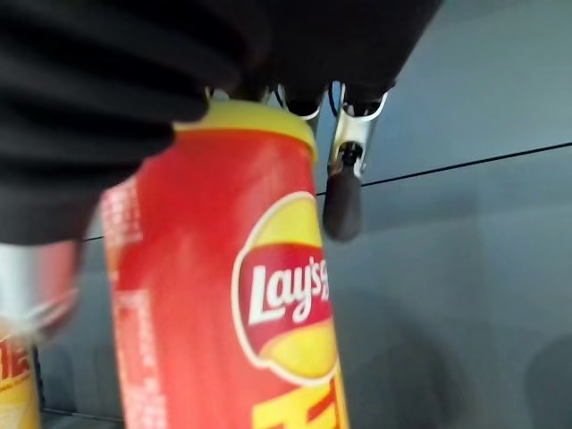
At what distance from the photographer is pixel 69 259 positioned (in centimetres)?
6.7

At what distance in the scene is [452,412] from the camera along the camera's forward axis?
0.211 meters

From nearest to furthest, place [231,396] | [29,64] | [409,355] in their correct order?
[29,64]
[231,396]
[409,355]

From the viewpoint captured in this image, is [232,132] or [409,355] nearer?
[232,132]

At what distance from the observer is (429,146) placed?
228 mm

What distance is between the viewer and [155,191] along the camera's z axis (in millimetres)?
67

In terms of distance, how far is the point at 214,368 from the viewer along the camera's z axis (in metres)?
0.063

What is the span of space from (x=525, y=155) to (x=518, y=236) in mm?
59

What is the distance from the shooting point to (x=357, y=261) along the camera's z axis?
243mm

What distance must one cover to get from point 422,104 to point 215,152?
9.01 inches

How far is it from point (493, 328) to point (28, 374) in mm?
306

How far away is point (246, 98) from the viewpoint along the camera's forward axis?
93 millimetres

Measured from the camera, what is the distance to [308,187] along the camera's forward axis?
0.267 ft

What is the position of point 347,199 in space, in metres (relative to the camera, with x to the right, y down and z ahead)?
(0.033, -0.012, 0.123)

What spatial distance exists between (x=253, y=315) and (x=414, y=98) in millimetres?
243

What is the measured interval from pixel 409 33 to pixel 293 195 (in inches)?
1.81

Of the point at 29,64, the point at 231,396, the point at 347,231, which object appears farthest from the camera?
the point at 347,231

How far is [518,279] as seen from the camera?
0.661 ft

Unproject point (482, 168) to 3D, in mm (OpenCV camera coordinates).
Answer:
(158, -45, 214)

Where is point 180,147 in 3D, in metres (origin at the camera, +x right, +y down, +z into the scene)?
(-0.022, -0.019, 0.067)

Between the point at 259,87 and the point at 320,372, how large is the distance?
85mm

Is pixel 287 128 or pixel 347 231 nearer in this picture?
pixel 287 128
